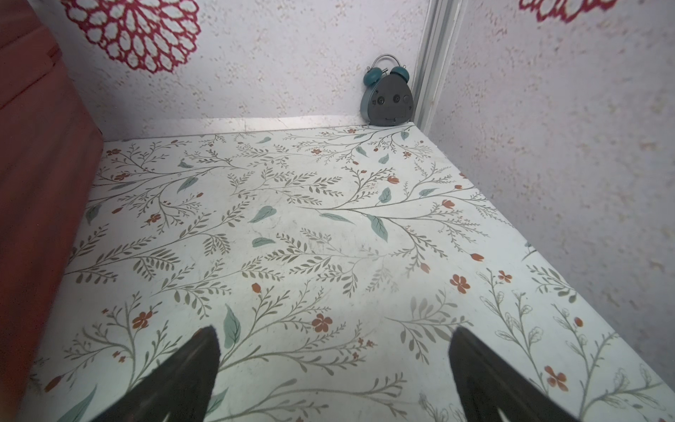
between the spot at pixel (350, 392) and the spot at pixel (73, 189) which is further from camera
Return JSON. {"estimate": "spot at pixel (73, 189)"}
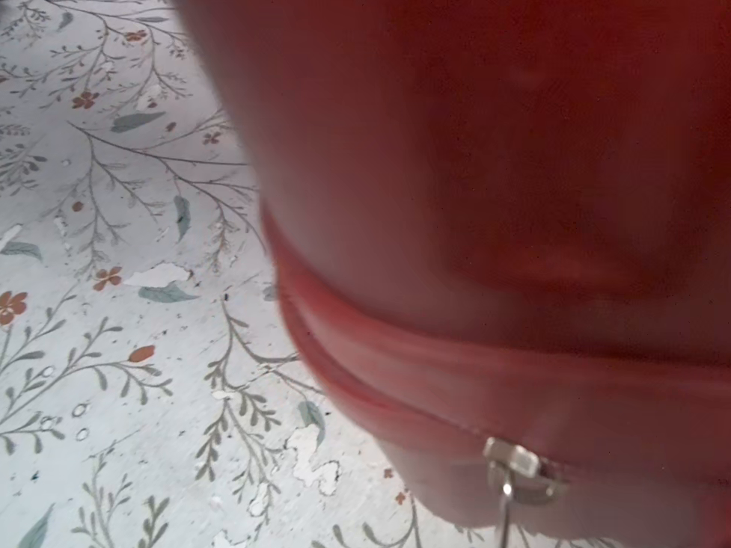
between the spot at pixel (167, 500) and the spot at pixel (55, 173) which is further from camera
Return JSON. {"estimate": "spot at pixel (55, 173)"}
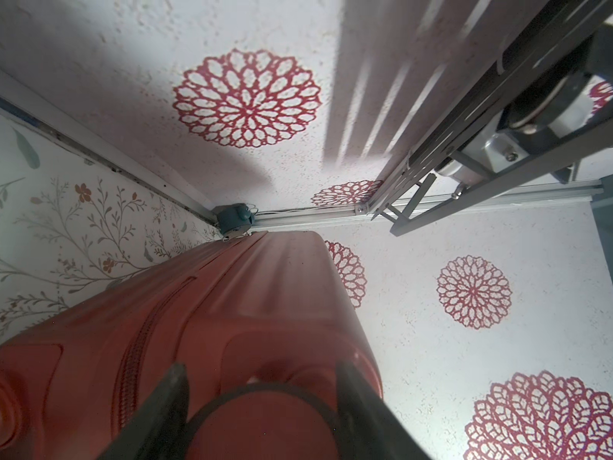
between the spot at pixel (131, 122) and the spot at pixel (161, 140) which is further from camera
Return JSON. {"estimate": "spot at pixel (161, 140)"}
